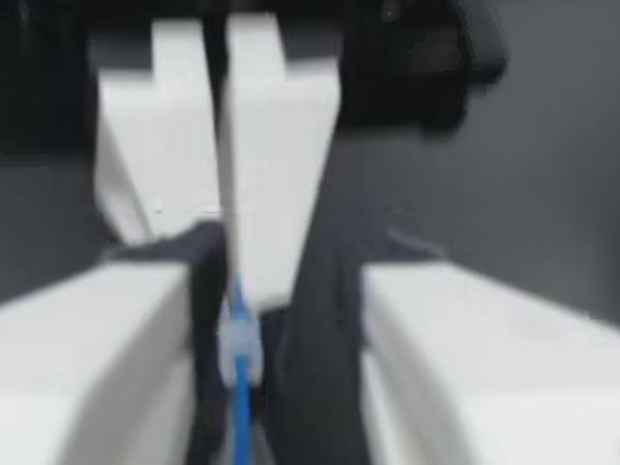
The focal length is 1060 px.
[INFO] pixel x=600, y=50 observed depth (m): 0.498
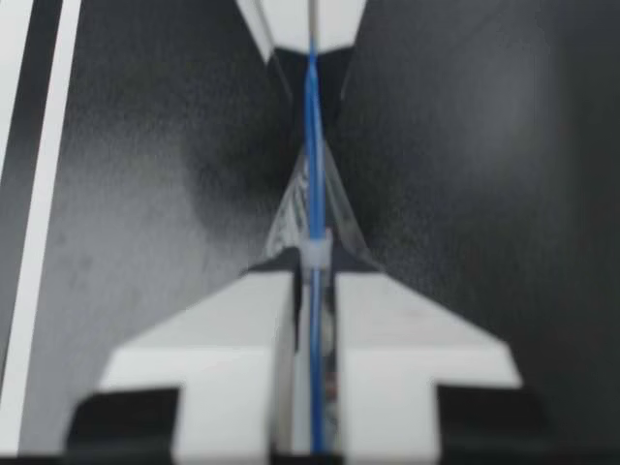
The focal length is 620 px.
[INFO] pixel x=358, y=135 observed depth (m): 0.331
